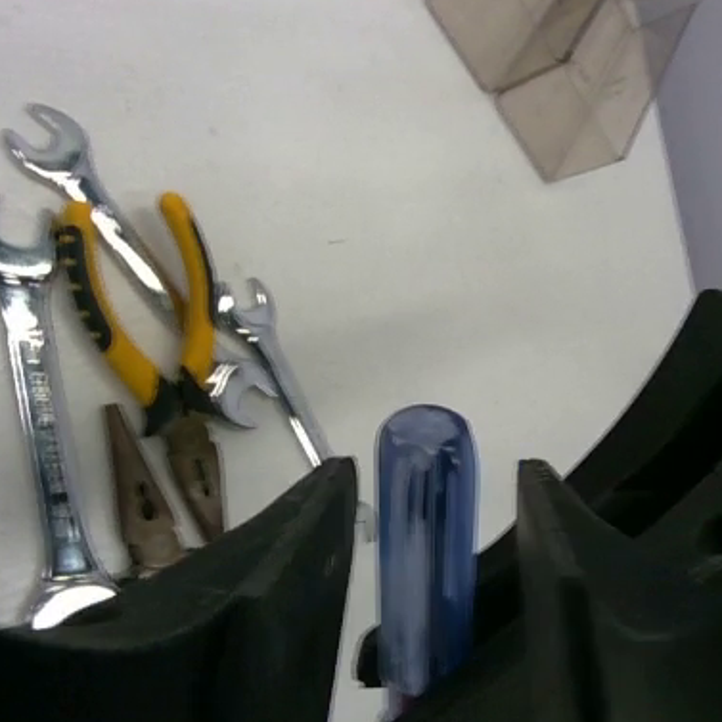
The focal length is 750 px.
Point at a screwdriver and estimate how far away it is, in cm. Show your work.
Location: (426, 443)
Edge pixels: (427, 405), (427, 686)
Size in the image = 686 - 405 = 281 px
Physical size ≈ 5.9 cm
Depth = focal length * physical size / size in the image = 750 * 5.9 / 281 = 15.7 cm
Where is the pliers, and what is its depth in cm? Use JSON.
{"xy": [175, 405], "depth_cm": 31.1}
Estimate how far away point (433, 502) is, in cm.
14.7
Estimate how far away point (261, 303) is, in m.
0.357
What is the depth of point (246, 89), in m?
0.363
